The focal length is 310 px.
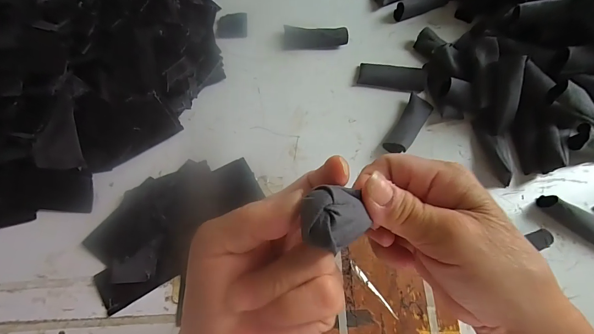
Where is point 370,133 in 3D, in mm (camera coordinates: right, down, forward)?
(113, -52, 480)

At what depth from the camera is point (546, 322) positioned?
14.5 cm

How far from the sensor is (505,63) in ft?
1.445

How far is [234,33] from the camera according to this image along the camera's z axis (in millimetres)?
550

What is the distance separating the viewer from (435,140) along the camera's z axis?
473 mm

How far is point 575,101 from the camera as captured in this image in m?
0.417

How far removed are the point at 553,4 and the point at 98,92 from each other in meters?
0.640

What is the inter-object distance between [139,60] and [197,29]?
11.4cm

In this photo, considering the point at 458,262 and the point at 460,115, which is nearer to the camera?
the point at 458,262

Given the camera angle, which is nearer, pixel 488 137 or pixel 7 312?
pixel 7 312

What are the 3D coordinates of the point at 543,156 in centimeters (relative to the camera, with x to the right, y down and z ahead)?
(34.8, -1.5, 44.4)

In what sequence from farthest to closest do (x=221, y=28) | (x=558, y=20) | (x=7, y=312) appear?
(x=221, y=28), (x=558, y=20), (x=7, y=312)

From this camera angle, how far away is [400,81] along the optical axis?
0.507 meters

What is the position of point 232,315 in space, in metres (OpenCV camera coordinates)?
(-0.029, 0.068, 0.145)

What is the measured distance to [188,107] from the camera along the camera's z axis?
1.548ft

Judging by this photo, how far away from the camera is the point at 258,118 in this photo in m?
0.487

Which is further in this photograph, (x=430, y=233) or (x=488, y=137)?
(x=488, y=137)

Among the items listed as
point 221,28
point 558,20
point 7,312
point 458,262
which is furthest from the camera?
point 221,28

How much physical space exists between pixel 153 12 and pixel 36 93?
0.210m

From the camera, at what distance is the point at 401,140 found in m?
0.445

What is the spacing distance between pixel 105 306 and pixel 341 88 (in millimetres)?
445

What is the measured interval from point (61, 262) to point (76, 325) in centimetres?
8.1

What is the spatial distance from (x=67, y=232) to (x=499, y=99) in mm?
620
